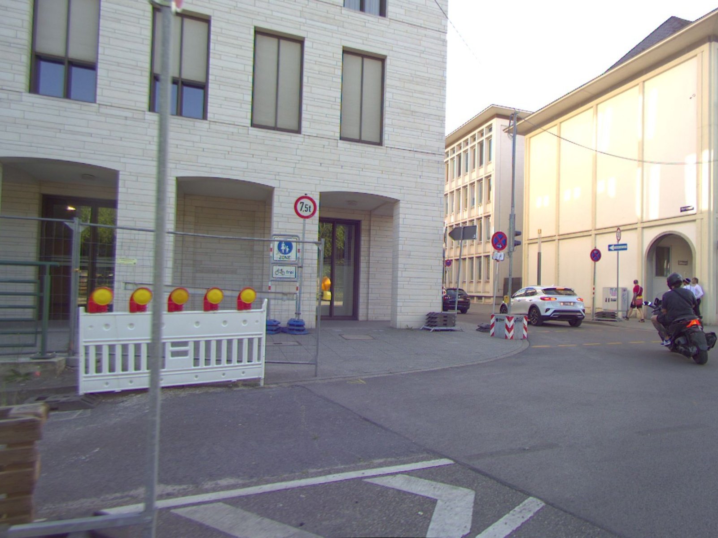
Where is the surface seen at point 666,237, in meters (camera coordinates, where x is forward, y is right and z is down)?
(20.65, 15.08, -1.49)

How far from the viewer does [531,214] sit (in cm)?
2734

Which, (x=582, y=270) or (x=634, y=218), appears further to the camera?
(x=582, y=270)

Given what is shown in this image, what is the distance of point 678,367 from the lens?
7316 mm

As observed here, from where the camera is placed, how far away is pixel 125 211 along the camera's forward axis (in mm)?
10921

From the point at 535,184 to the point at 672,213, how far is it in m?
9.68

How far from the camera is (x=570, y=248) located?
78.4ft

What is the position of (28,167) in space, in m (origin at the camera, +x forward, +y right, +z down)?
(12.00, -8.44, -2.49)

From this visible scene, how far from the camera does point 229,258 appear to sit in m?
14.5

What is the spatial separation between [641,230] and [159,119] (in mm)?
22380

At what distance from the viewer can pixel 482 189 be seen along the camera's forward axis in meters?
36.8

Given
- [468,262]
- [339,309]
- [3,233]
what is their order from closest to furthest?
[3,233], [339,309], [468,262]

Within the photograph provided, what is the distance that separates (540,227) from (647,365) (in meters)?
20.3

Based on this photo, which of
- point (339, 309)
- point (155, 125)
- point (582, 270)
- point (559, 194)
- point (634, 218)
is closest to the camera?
point (155, 125)

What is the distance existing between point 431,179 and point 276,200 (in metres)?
4.67

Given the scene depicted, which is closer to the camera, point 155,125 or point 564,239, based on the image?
point 155,125

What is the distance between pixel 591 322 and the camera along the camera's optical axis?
54.1 ft

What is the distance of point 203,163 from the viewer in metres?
11.5

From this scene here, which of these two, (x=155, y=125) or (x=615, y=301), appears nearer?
(x=155, y=125)

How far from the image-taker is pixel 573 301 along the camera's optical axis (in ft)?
49.5

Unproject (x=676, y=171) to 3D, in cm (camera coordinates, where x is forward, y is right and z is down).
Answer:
(1800, 1360, -400)

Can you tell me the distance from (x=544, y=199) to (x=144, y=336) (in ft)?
82.9

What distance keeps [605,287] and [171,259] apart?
62.8ft
